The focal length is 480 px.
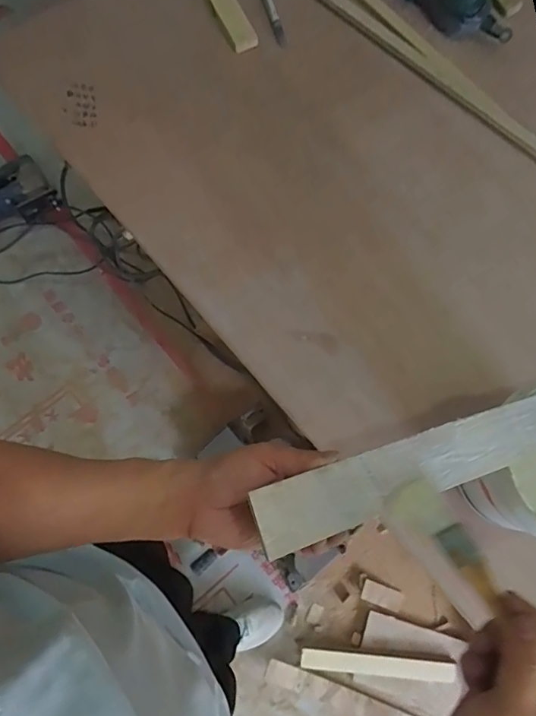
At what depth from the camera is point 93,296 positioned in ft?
4.778

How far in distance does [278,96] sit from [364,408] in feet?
1.602

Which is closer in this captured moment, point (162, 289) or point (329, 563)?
point (329, 563)

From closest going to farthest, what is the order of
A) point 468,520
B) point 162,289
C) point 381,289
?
point 468,520, point 381,289, point 162,289

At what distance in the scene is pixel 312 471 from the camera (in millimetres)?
366

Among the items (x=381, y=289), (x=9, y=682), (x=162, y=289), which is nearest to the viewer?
(x=9, y=682)

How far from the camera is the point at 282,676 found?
112.4cm

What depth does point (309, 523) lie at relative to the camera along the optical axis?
13.75 inches

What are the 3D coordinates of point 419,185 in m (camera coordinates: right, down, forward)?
(0.213, -0.240, 0.690)

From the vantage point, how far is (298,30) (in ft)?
2.572

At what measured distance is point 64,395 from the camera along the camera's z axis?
136.9 cm

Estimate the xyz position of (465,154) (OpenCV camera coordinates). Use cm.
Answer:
(27.9, -28.6, 69.7)

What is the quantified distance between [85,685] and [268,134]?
0.701 meters

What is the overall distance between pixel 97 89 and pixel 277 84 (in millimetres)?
272

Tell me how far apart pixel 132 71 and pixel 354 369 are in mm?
553

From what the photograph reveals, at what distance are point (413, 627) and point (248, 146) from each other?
1.159m

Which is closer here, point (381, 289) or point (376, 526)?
point (381, 289)

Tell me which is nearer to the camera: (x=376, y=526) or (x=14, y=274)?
(x=376, y=526)

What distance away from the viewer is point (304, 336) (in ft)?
2.056

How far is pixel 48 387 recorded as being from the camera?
1.373 meters

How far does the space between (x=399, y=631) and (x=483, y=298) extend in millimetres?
885

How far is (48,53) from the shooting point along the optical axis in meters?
1.289

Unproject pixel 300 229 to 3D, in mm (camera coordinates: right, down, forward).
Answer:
(46, -180, 689)
